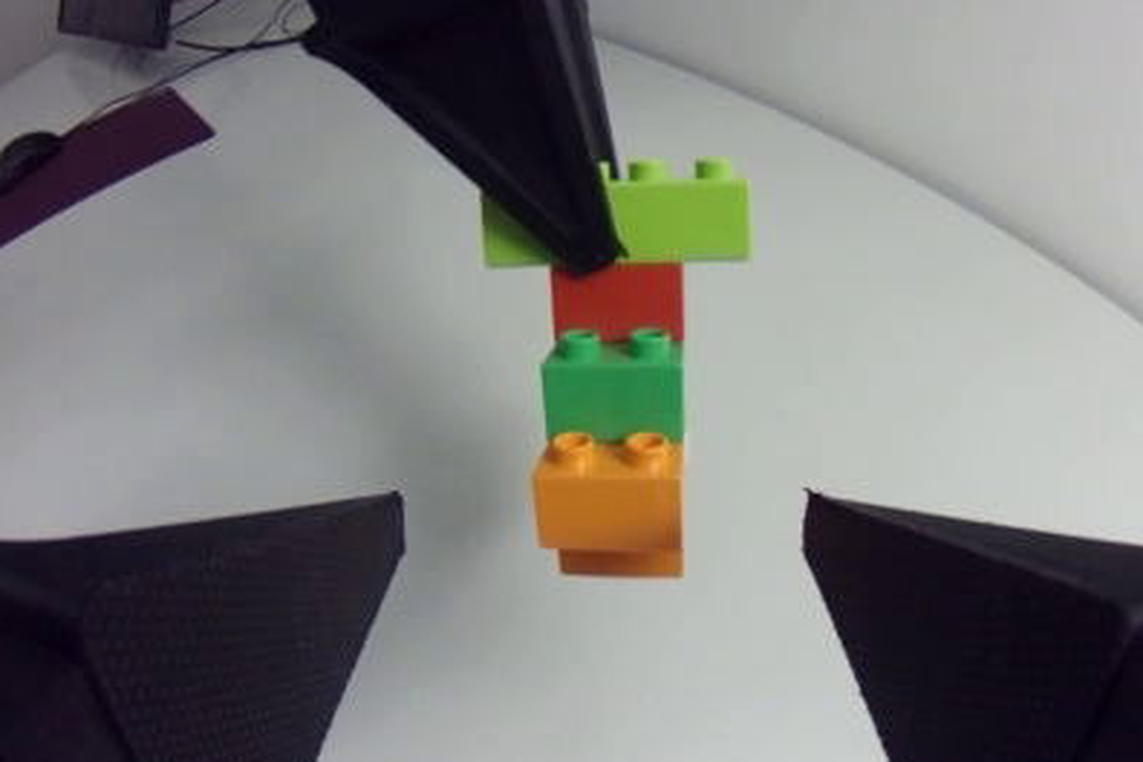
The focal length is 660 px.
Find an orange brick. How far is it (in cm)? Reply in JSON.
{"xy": [610, 489], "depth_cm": 12.9}
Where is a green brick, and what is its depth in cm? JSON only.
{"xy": [610, 379], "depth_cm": 14.1}
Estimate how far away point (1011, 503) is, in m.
0.337
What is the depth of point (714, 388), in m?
0.390
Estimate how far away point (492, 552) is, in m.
0.299
